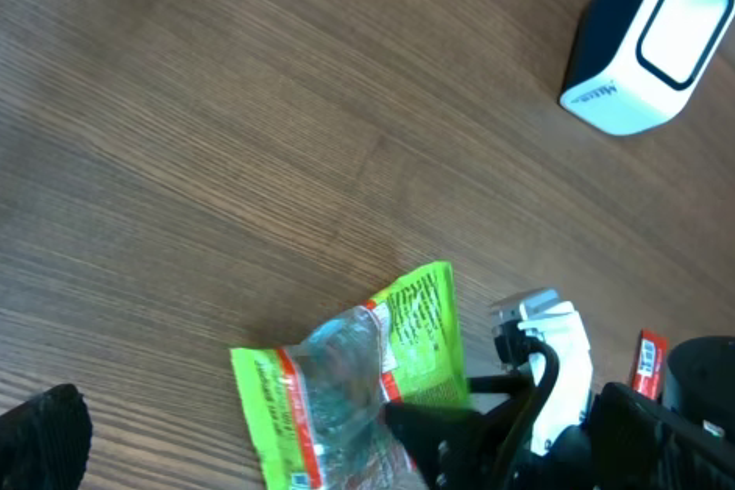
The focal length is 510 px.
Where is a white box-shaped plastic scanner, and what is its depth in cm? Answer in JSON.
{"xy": [659, 13], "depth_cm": 37.0}
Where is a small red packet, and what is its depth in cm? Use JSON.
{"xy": [651, 347], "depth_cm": 48.1}
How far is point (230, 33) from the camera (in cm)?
31.2
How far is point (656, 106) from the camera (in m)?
0.40
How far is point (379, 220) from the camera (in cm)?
35.6
